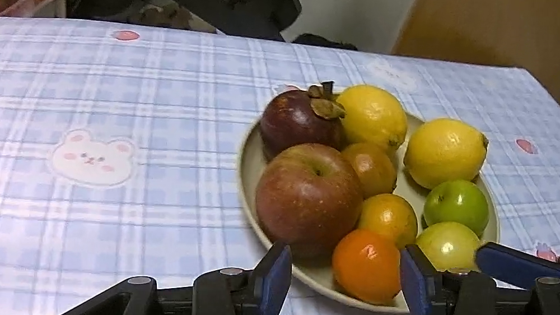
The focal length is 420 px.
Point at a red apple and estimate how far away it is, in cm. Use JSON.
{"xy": [309, 195], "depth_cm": 21.6}
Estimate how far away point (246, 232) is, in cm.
25.1
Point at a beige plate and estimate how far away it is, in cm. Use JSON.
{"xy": [315, 274], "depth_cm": 23.2}
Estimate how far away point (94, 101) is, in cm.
28.1
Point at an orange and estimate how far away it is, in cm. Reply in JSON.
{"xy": [365, 259], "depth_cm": 21.3}
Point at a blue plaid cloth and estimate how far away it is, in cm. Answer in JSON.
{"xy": [13, 234], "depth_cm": 18.7}
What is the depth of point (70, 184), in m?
0.227
